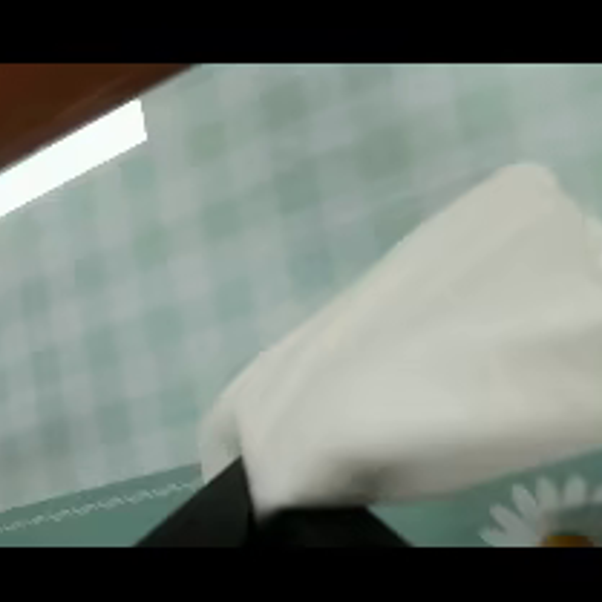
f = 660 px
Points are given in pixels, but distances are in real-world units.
The vector from point x=205, y=404 to point x=203, y=318 has a length of 3 inches.
From point x=226, y=180 to point x=303, y=303 it is 6 inches.
From the lens, point x=560, y=122 is about 20 inches away.
The image puts point x=203, y=318 at a depth of 24 inches.
